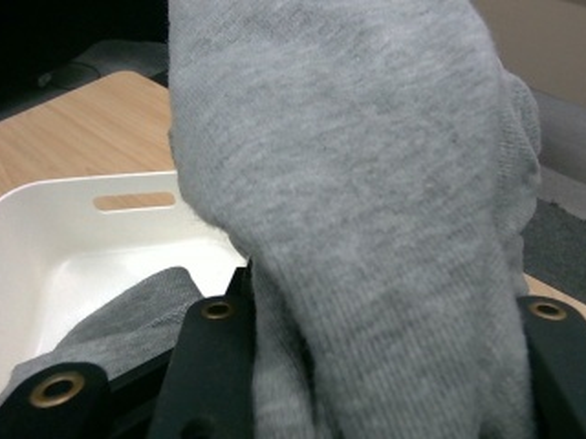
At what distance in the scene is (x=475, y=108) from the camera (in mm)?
67

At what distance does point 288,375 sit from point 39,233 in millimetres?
390

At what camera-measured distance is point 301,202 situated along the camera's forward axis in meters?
0.065

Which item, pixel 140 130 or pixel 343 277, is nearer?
pixel 343 277

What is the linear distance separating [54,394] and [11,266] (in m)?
0.348

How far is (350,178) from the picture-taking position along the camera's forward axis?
0.216 ft

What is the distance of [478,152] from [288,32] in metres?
0.041

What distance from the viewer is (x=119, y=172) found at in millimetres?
496

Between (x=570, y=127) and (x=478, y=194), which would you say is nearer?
(x=478, y=194)

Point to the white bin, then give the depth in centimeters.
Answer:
(35, 247), 38.3 centimeters

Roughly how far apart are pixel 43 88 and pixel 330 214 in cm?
184.5

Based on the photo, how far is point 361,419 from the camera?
2.22 inches

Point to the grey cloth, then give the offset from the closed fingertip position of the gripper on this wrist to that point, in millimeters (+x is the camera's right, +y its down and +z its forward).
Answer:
(367, 183), offset (-5, -12, -46)

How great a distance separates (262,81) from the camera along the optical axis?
0.238ft

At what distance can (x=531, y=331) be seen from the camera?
6.9 cm

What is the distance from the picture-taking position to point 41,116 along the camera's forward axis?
0.563 metres

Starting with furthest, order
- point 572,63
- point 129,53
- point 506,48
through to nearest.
point 129,53
point 506,48
point 572,63

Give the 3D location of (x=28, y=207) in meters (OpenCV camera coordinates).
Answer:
(-0.225, -0.010, 0.356)

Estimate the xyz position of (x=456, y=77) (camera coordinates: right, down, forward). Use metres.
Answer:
(0.029, -0.025, 0.068)
